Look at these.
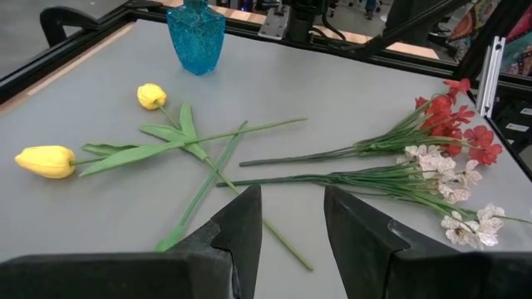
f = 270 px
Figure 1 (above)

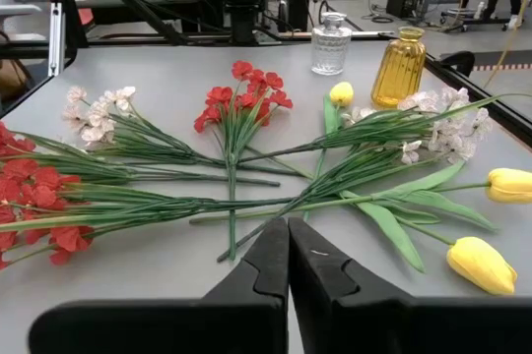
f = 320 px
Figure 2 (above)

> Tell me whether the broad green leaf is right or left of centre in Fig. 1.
left
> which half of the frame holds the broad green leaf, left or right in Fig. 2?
right
